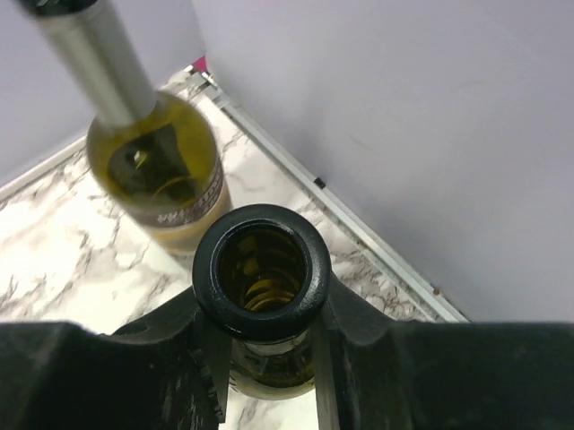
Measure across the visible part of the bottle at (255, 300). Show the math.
Physical span ≈ 3.4 cm
Edges: (194, 291), (319, 310)
Span in pixels = √((319 - 194)² + (310 - 291)²) = 126 px
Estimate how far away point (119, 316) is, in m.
0.34
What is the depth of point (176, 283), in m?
0.36
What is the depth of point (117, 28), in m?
0.13
